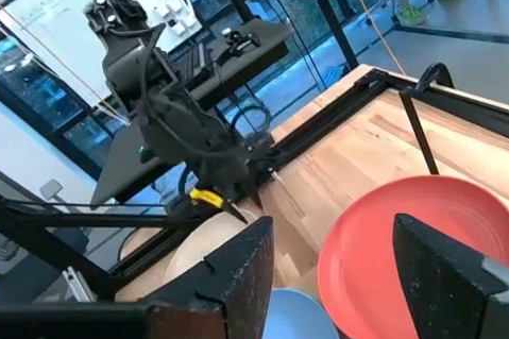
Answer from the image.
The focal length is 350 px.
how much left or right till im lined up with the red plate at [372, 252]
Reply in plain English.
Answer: The side-to-side move that centers the gripper on the red plate at [372, 252] is 6.6 centimetres right.
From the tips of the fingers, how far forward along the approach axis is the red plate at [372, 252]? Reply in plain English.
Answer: Moving straight along its axis, the tool tip reaches the level of the red plate at [372, 252] after 23.1 centimetres.
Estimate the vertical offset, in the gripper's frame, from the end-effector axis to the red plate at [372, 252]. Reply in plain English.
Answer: For the arm to point straight at the red plate at [372, 252], its up/down shift in the gripper's frame is 16.2 centimetres down.
